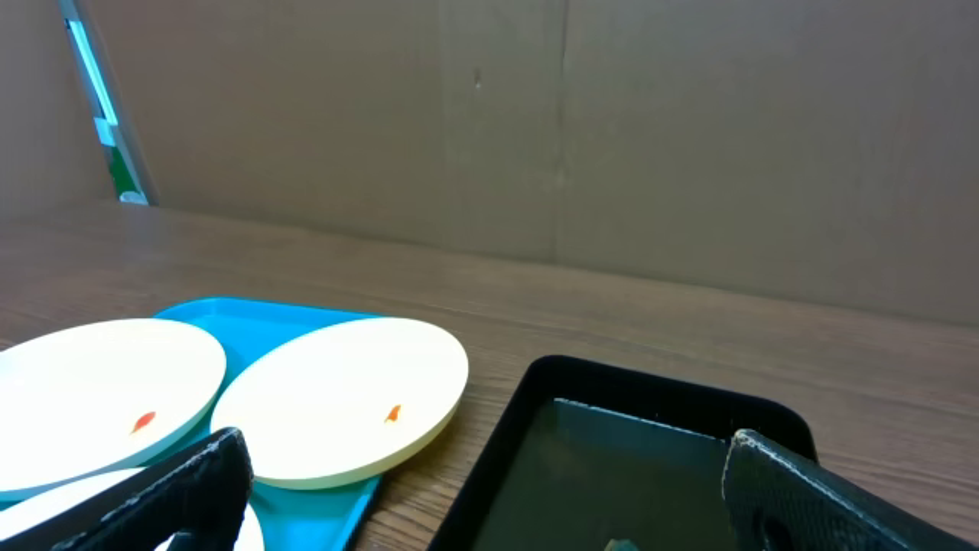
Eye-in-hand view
sideways and up-down TCP shift to the tray @ (311, 519) ... left 0.104 meters / down 0.182 meters
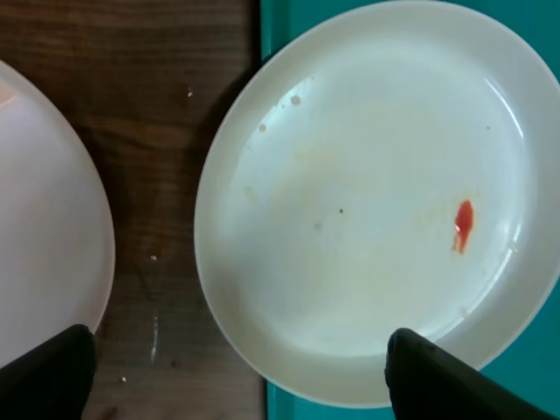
sideways and up-down TCP shift to the tray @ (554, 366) ... right 0.192 meters / down 0.113 meters
